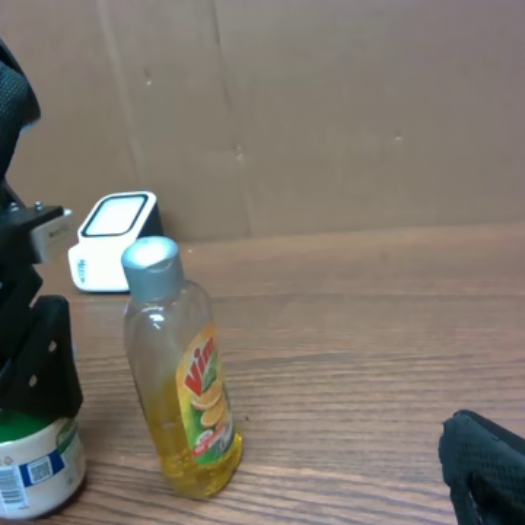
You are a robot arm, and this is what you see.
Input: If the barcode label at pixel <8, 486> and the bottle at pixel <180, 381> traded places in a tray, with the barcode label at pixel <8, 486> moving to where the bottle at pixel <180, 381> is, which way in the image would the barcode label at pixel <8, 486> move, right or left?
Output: Right.
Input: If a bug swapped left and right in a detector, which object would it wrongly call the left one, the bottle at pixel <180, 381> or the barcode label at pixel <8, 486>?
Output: The bottle.
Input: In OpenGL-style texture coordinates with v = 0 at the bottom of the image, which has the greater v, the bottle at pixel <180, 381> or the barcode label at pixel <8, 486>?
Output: The bottle.
